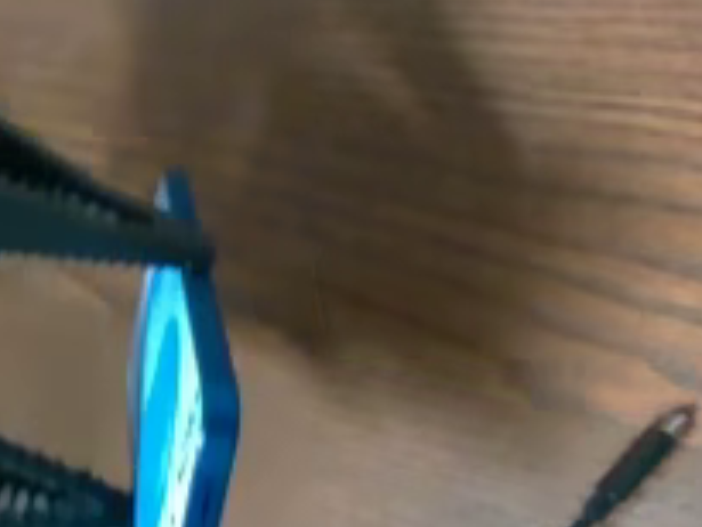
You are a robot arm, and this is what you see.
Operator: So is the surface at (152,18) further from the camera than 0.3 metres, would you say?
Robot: Yep
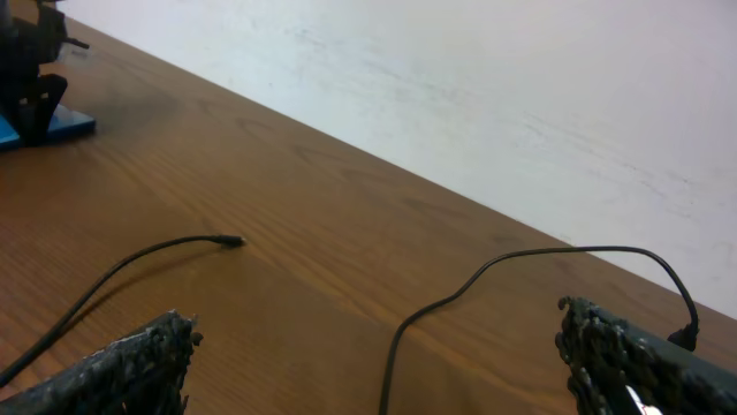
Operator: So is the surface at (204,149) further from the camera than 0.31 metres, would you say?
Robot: Yep
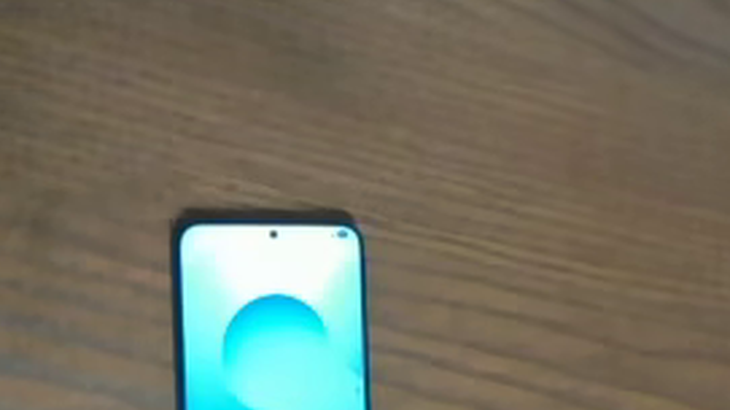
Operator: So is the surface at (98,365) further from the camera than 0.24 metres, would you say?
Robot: Yep
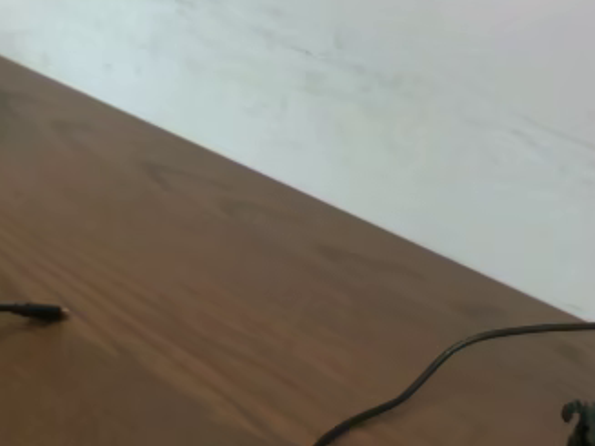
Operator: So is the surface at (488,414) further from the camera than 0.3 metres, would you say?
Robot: Yep
